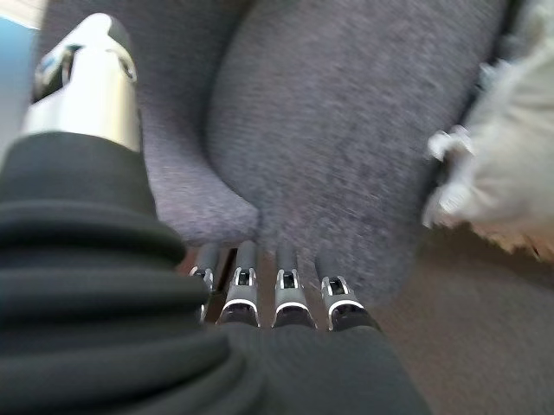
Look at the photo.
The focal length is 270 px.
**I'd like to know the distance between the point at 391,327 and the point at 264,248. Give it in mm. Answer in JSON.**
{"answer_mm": 419}

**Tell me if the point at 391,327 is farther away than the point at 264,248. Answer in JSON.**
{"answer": true}

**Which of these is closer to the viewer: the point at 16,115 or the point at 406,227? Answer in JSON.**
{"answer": "point at 406,227"}

